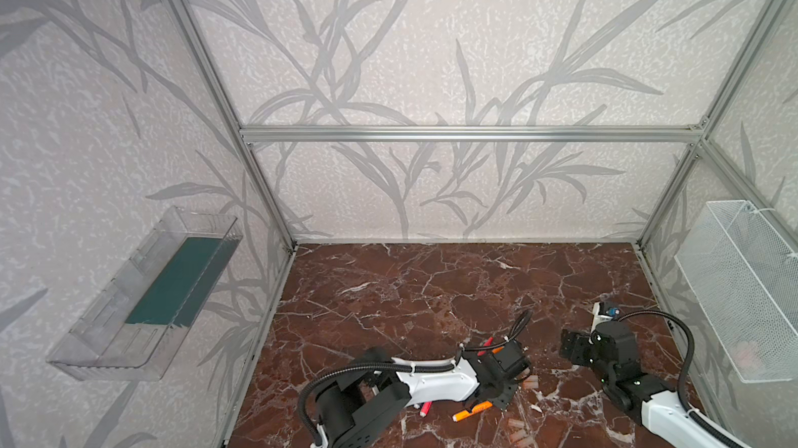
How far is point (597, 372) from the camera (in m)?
0.714
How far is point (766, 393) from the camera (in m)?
0.804
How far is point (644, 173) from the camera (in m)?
1.095
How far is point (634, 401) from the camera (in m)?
0.607
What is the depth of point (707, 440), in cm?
49.8
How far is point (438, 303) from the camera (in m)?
1.086
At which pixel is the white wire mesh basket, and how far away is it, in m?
(763, 326), 0.785 m
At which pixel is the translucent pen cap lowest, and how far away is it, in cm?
(520, 436), 83.9 cm
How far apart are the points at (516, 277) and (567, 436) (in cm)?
47.5
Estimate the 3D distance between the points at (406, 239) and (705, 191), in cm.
88.8
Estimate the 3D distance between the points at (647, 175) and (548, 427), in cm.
77.5
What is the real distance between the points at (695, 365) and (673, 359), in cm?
9.6
